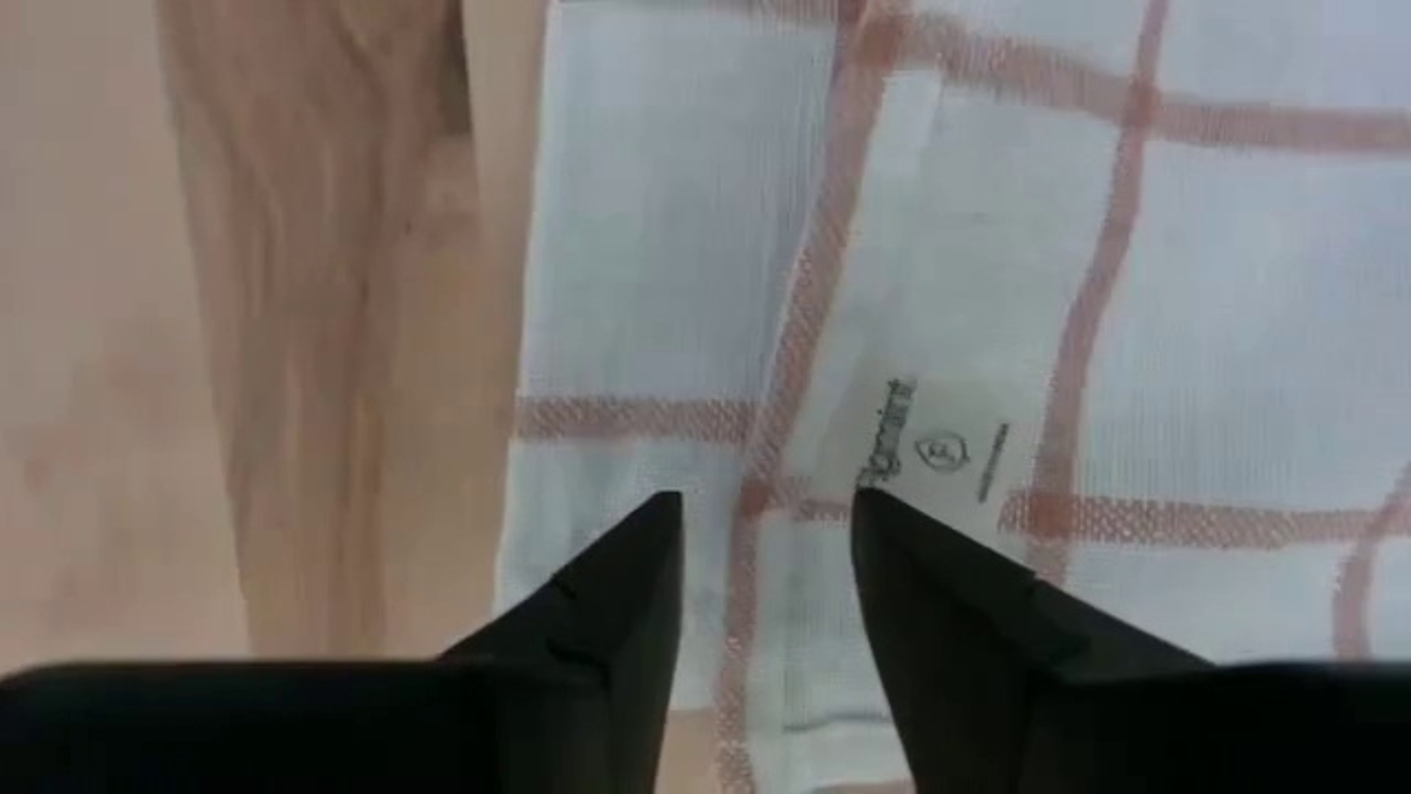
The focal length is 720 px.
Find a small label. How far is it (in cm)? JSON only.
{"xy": [918, 442], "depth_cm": 11.4}
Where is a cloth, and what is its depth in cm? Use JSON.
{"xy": [1037, 190], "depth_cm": 10.9}
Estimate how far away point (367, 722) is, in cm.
3.5
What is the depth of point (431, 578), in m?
0.120
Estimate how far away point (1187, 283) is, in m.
0.114
